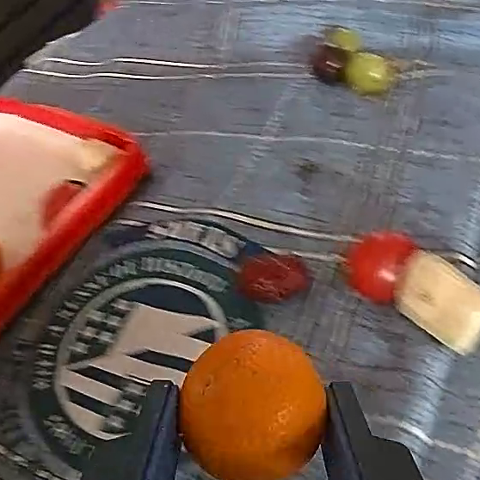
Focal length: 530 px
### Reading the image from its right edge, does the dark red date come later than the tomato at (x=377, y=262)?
yes

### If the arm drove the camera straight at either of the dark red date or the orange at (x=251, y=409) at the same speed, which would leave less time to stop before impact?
the orange

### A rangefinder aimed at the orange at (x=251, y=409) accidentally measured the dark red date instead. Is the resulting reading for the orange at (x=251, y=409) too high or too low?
too high

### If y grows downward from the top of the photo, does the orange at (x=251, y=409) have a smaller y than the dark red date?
no

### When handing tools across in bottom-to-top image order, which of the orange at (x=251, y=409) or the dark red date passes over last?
the dark red date

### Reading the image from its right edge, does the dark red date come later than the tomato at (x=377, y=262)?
yes

